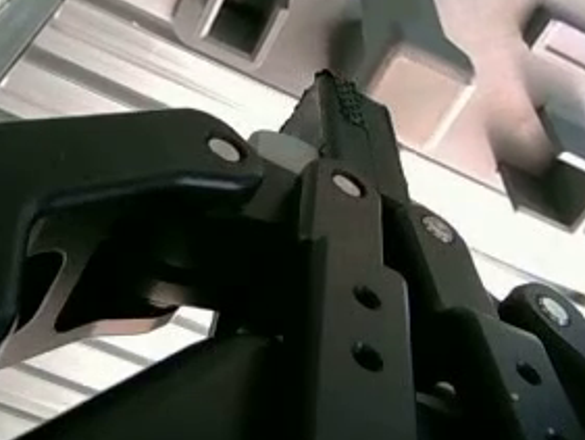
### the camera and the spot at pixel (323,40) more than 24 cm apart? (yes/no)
yes

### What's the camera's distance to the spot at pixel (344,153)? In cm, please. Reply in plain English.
I'd say 14.2 cm.

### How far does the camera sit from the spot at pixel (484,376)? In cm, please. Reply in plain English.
It's about 9.6 cm away.

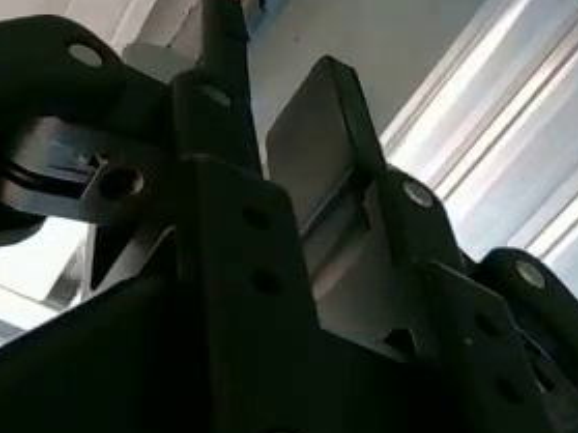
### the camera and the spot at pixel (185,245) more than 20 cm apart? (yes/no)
no

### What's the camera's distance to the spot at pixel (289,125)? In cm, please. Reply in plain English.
I'd say 16.2 cm.

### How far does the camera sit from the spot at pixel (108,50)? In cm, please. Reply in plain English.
It's about 11.6 cm away.

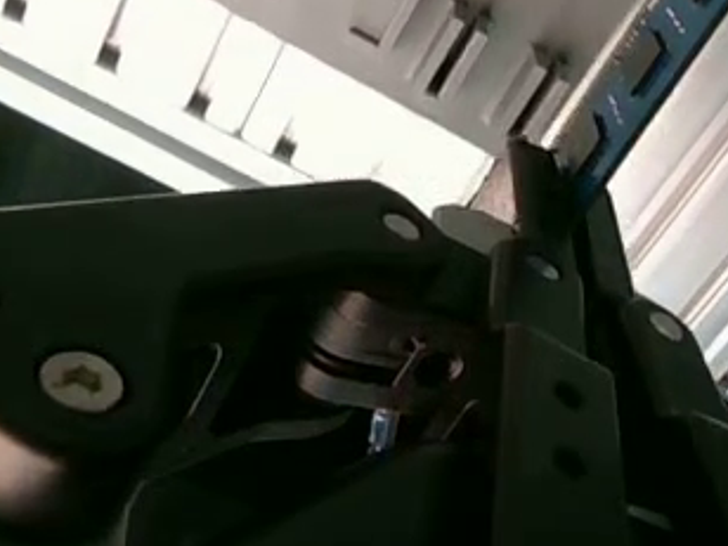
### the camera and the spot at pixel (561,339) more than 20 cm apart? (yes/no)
no

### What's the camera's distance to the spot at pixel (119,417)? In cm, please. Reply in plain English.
I'd say 7.7 cm.

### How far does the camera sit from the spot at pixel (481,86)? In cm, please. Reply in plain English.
It's about 37.6 cm away.

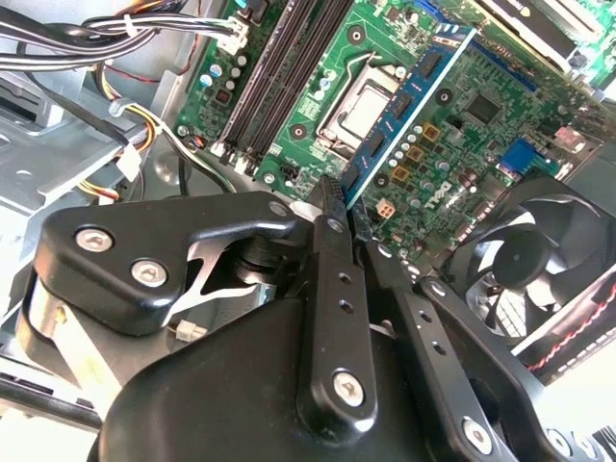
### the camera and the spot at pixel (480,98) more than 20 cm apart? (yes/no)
yes

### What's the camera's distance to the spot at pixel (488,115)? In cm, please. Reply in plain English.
I'd say 27.2 cm.

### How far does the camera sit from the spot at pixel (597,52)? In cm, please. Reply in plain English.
It's about 25.2 cm away.

